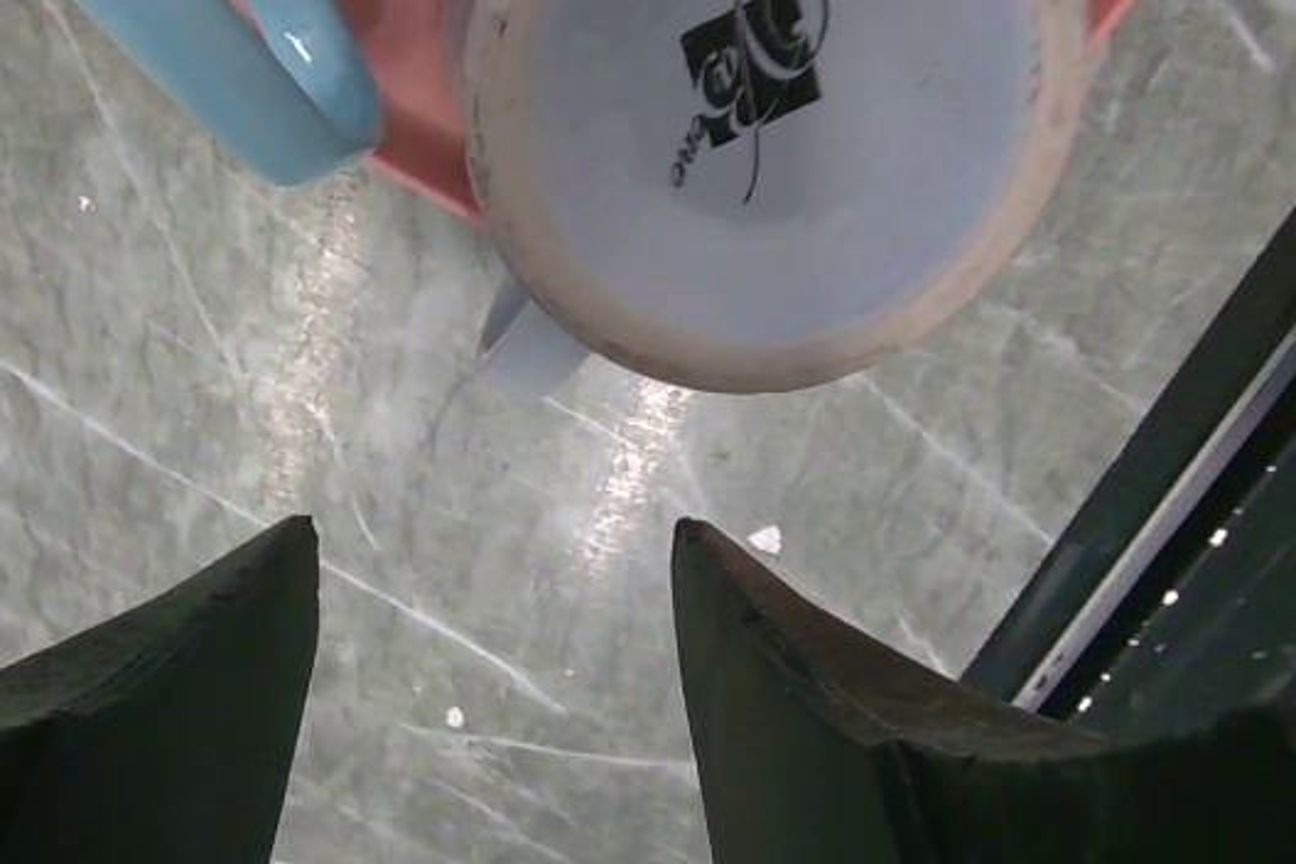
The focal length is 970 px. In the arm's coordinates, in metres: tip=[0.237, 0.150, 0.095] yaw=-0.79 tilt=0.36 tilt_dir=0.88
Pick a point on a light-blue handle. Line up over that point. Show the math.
Light-blue handle: pixel (283, 94)
Spot straight below the gripper: (524, 323)
Error right in the picture: about -0.028 m
Error up in the picture: about 0.064 m
Picture right, in the arm's axes = (cos(yaw), sin(yaw)) = (cos(-0.79), sin(-0.79)) = (0.704, -0.710)
Picture up, in the arm's axes = (-sin(yaw), cos(yaw)) = (0.710, 0.704)
Move = error right * picture right + error up * picture up = -0.028 * (0.704, -0.710) + 0.064 * (0.710, 0.704) = (0.026, 0.065) m
Goal = tip + move = (0.237, 0.150) + (0.026, 0.065) = (0.263, 0.215) m
Length of the move = sqrt(0.026^2 + 0.065^2) = 0.070 m
Lined up before the move (within 0.02 m)? 0.070 >= 0.02, so no
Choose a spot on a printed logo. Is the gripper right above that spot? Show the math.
Printed logo: pixel (752, 52)
Spot straight below the gripper: (524, 323)
Error right in the picture: about 0.031 m
Error up in the picture: about 0.073 m
Picture right, in the arm's axes = (cos(yaw), sin(yaw)) = (cos(-0.79), sin(-0.79)) = (0.704, -0.710)
Picture up, in the arm's axes = (-sin(yaw), cos(yaw)) = (0.710, 0.704)
Move = error right * picture right + error up * picture up = 0.031 * (0.704, -0.710) + 0.073 * (0.710, 0.704) = (0.074, 0.029) m
Goal = tip + move = (0.237, 0.150) + (0.074, 0.029) = (0.311, 0.179) m
Length of the move = sqrt(0.074^2 + 0.029^2) = 0.079 m
Lined up (within 0.02 m)? 0.079 >= 0.02, so no
